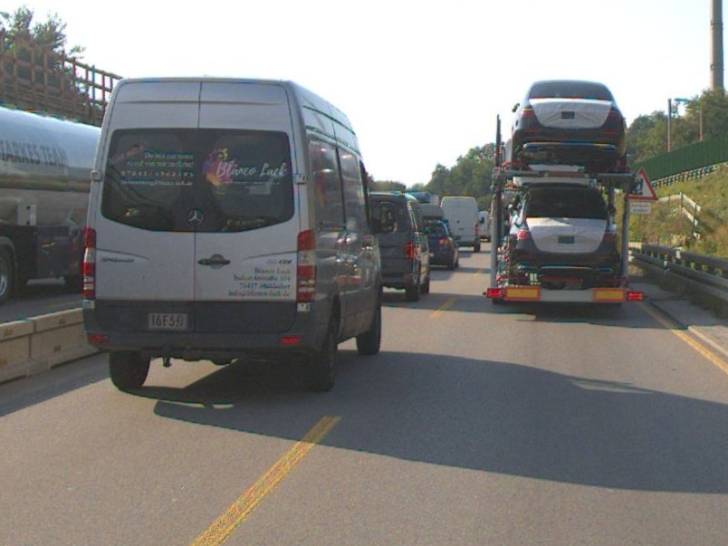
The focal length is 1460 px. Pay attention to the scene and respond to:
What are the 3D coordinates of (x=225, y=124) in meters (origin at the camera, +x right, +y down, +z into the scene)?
(-1.10, -1.13, 11.88)

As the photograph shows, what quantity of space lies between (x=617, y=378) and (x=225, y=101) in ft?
16.2

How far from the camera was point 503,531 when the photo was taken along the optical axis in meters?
7.32

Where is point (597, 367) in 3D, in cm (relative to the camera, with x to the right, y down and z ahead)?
(249, 96, 1552)

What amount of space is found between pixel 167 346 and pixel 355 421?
1621mm

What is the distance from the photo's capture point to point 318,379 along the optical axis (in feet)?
41.4

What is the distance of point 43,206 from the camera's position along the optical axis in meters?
27.7

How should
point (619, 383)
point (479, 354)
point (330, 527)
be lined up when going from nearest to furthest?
point (330, 527) → point (619, 383) → point (479, 354)

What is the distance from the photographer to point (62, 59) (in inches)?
1914

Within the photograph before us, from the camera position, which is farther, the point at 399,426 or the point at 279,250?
the point at 279,250

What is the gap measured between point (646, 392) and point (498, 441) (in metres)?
3.44

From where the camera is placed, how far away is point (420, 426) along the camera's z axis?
36.4ft

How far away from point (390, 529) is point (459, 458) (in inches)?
88.4

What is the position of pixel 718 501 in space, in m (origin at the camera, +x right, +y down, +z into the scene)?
(1.97, 1.22, 8.04)

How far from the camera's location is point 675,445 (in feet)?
32.8

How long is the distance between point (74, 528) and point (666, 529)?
2968 mm

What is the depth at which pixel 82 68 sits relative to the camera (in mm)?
50700

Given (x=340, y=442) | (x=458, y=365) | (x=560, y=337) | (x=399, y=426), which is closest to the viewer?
(x=340, y=442)

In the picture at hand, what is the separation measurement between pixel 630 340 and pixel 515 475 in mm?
10442

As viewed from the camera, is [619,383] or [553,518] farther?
[619,383]

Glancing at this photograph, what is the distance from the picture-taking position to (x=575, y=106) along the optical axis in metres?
22.6

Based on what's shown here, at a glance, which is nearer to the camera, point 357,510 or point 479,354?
point 357,510

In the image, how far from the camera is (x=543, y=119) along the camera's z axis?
74.5ft
